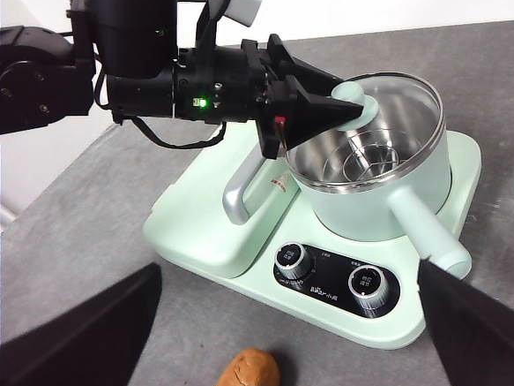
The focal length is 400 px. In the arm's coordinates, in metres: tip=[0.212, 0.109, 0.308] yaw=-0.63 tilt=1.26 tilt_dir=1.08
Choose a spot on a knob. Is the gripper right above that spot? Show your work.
Knob: at (293, 257)
Where the gripper would land: below the image
Error right in the image ≈ -0.083 m
Error up in the image ≈ 0.180 m
Image right, in the arm's axes = (cos(yaw), sin(yaw)) = (cos(-0.63), sin(-0.63)) = (0.808, -0.589)
Image up, in the arm's axes = (-sin(yaw), cos(yaw)) = (0.589, 0.808)
Move = error right × image right + error up × image up = -0.083 × (0.808, -0.589) + 0.180 × (0.589, 0.808) = (0.039, 0.194) m
New position = tip + move = (0.212, 0.109) + (0.039, 0.194) = (0.251, 0.303) m
Distance to move = √(0.039² + 0.194²) = 0.198 m
Lined up (within 0.02 m)? 0.198 ≥ 0.02, so no
